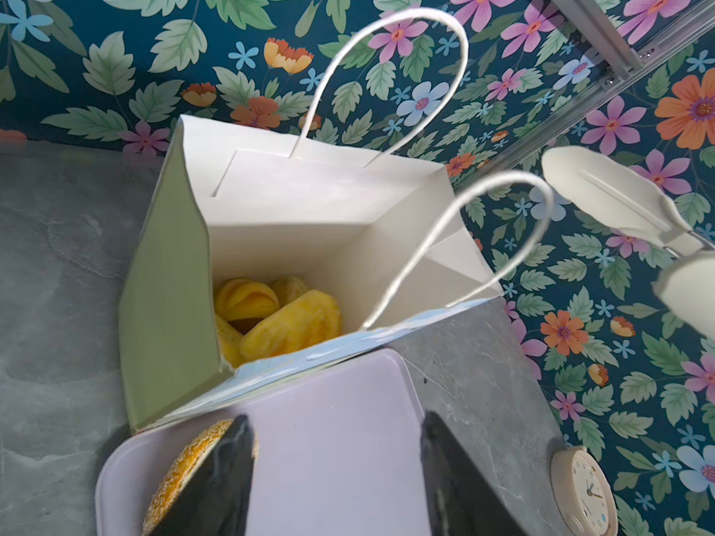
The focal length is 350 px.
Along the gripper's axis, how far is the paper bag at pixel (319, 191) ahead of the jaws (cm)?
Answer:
18 centimeters.
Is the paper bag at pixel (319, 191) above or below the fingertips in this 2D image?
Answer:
Above.
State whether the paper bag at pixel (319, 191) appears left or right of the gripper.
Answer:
Left.
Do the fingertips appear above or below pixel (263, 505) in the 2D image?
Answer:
Above.
